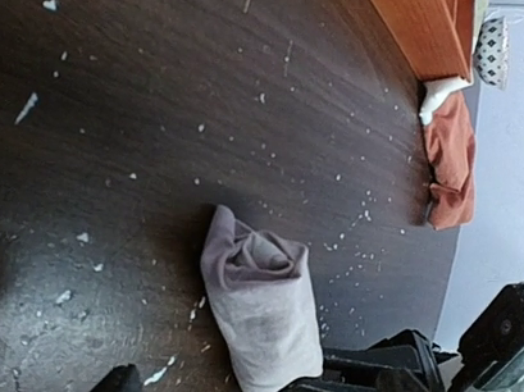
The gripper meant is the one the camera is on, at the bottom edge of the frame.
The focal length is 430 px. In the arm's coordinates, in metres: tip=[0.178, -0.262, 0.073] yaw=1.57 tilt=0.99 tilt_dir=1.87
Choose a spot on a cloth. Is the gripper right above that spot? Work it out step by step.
Cloth: at (255, 270)
Where the gripper would land: (100, 308)
Offset right in the picture: about 0.056 m
Offset up in the picture: about 0.000 m
Picture right, in the arm's axes = (cos(yaw), sin(yaw)) = (cos(1.57), sin(1.57)) = (0.001, 1.000)
Picture up, in the arm's axes = (-sin(yaw), cos(yaw)) = (-1.000, 0.001)
Move = offset right * picture right + offset up * picture up = 0.056 * (0.001, 1.000) + 0.000 * (-1.000, 0.001) = (0.000, 0.056) m
New position = tip + move = (0.178, -0.262) + (0.000, 0.056) = (0.178, -0.206) m
Length of the move = sqrt(0.000^2 + 0.056^2) = 0.056 m
Lined up (within 0.02 m)? 0.056 >= 0.02, so no
